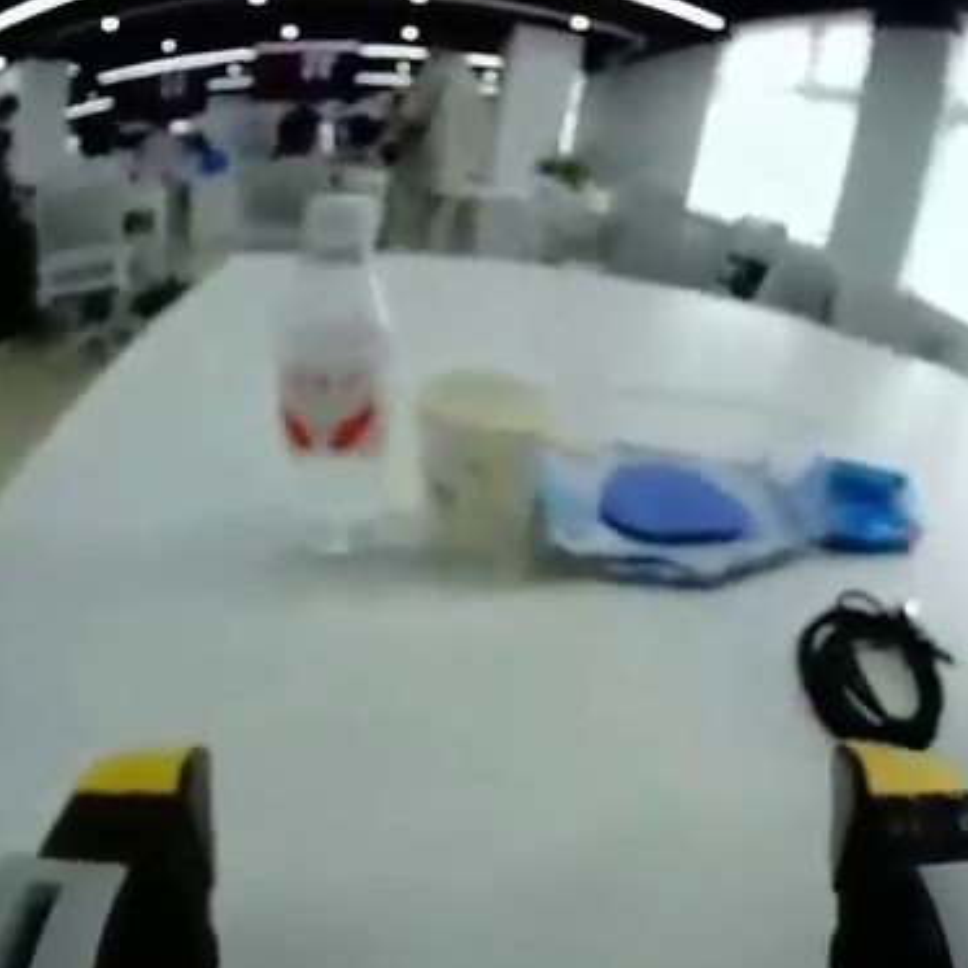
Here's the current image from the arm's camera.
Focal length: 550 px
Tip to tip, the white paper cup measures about 3.7 in.
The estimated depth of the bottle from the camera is 8.1 in.
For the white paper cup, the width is 2.1 in.
